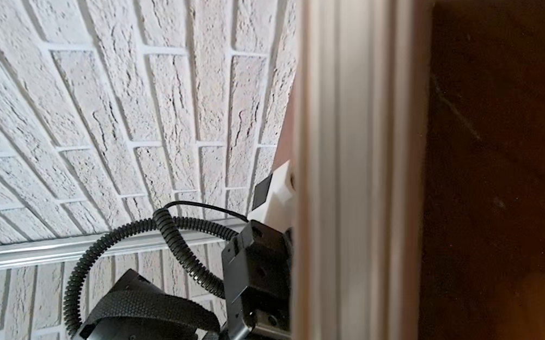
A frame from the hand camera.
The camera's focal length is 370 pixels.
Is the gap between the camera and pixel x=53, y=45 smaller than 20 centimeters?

no

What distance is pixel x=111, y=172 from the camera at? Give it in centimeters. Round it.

60 centimeters

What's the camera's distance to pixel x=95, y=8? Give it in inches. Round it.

15 inches

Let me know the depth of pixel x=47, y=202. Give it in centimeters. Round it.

65 centimeters

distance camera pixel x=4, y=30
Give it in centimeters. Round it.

38 centimeters

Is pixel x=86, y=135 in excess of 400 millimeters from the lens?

yes

